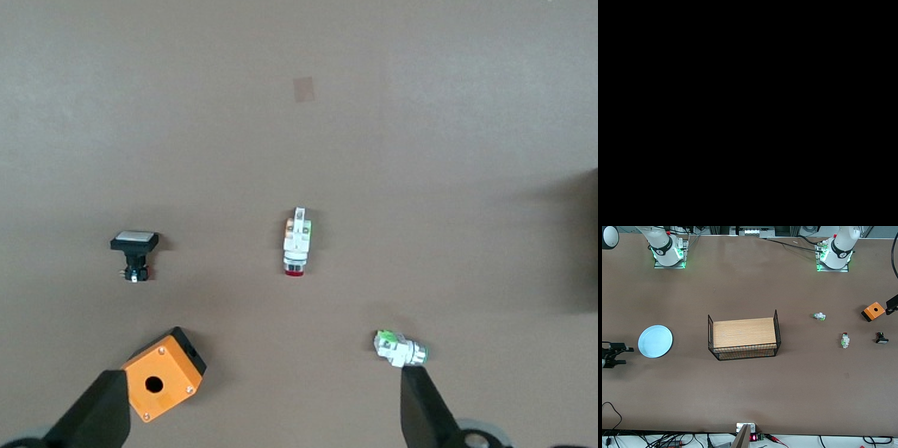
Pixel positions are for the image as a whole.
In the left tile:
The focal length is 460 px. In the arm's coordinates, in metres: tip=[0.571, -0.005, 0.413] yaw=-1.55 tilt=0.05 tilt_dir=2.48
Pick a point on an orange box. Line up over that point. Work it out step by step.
Orange box: at (162, 374)
Going straight down, the gripper lands at: (299, 211)
Error right in the picture ≈ -0.166 m
Error up in the picture ≈ -0.185 m
Picture right, in the arm's axes = (cos(yaw), sin(yaw)) = (cos(-1.55), sin(-1.55)) = (0.021, -1.000)
Picture up, in the arm's axes = (-sin(yaw), cos(yaw)) = (1.000, 0.021)
Move = error right × picture right + error up × picture up = -0.166 × (0.021, -1.000) + (-0.185) × (1.000, 0.021) = (-0.188, 0.162) m
Target = tip + move = (0.571, -0.005) + (-0.188, 0.162) = (0.383, 0.157) m
Distance to move = √((-0.188)² + 0.162²) = 0.248 m
Lined up before moving (within 0.02 m)? 0.248 ≥ 0.02, so no
